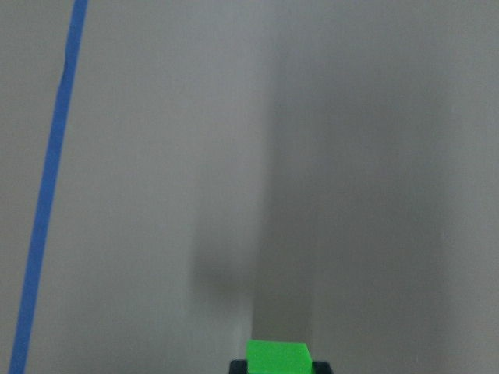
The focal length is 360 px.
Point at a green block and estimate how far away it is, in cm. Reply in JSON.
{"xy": [269, 358], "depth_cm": 15.5}
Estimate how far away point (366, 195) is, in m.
0.23
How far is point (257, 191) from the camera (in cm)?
22.9
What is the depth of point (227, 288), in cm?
22.1
